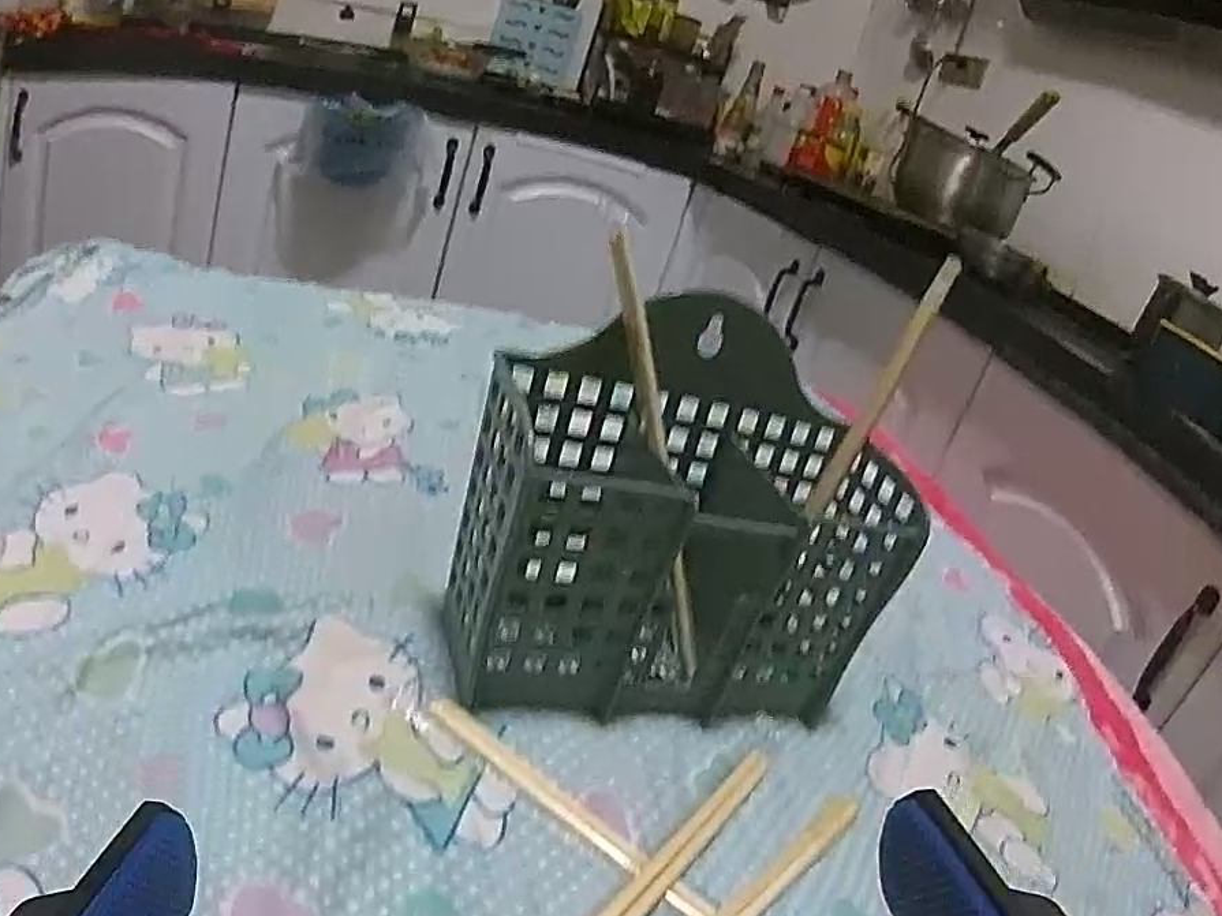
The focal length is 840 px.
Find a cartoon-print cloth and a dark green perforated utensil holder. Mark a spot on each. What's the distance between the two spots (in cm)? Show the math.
Cartoon-print cloth: pixel (144, 545), depth ≈ 34.8 cm
Dark green perforated utensil holder: pixel (576, 520), depth ≈ 28.0 cm
Offset across the image ≈ 18.7 cm
Depth offset = 34.8 - 28.0 = 6.8 cm
Total distance = sqrt(offset across the image^2 + depth offset^2) = sqrt(18.7^2 + 6.8^2) = 19.9 cm
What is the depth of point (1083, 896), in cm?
31.4
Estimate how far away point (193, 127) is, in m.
1.153
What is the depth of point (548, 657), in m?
0.316
